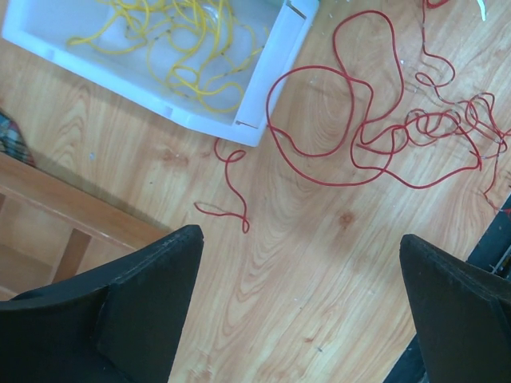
From the end effector fingertips to the white bin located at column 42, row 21 it is 24.8 cm.
